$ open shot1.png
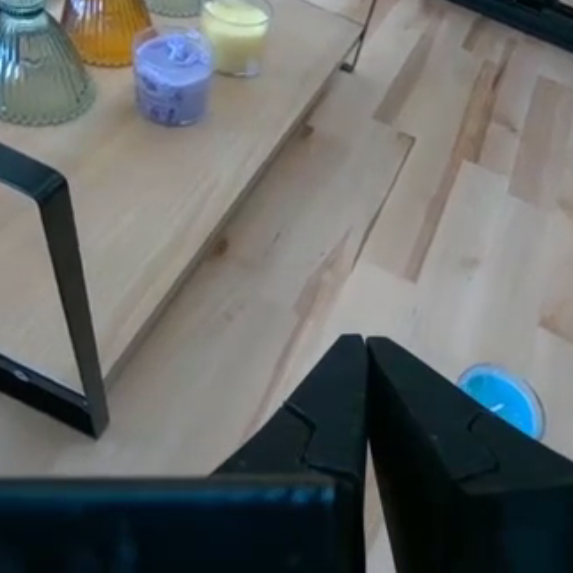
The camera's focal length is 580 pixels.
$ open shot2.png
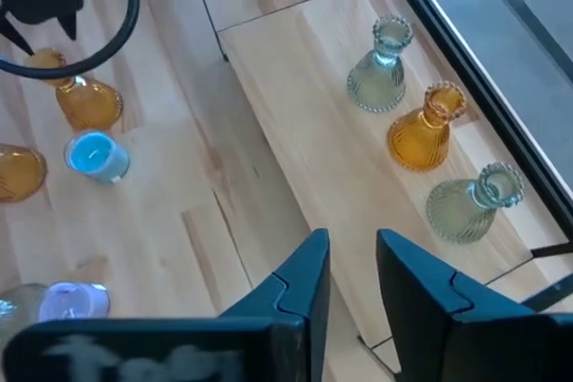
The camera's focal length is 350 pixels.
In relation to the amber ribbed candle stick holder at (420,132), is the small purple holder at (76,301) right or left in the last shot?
left
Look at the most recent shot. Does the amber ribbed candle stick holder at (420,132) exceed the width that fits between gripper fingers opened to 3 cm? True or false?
True
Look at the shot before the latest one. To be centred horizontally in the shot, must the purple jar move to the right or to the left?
right
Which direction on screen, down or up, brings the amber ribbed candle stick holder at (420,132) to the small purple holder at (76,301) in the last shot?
down
